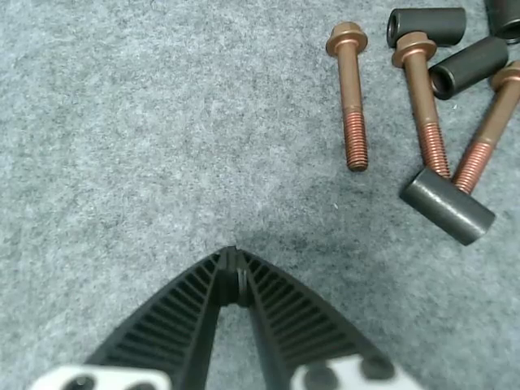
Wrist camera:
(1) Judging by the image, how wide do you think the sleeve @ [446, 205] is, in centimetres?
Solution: around 1.7 centimetres
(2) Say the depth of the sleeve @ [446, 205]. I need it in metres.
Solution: around 0.152 metres
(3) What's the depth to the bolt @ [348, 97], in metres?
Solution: around 0.176 metres
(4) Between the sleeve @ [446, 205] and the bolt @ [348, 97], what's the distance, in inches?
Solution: around 2.6 inches
